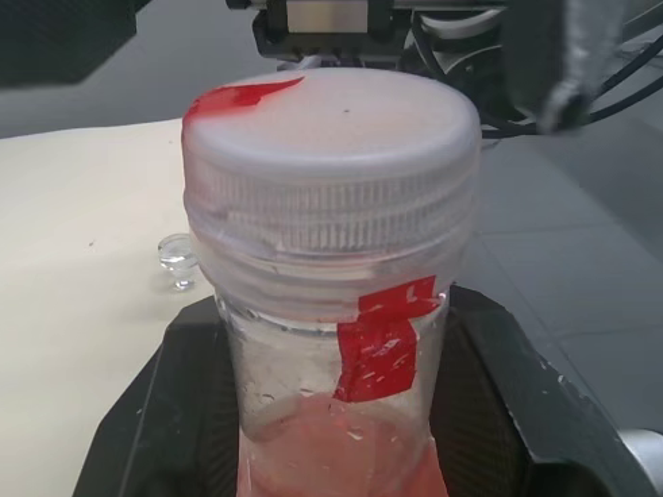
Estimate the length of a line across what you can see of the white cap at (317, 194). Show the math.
Real size ≈ 3.5 cm
Opposite edges: (185, 194), (474, 194)
Size in pixels = 474 - 185 = 289 px
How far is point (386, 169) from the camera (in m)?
0.056
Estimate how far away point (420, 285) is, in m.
0.063
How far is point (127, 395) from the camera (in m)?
0.066
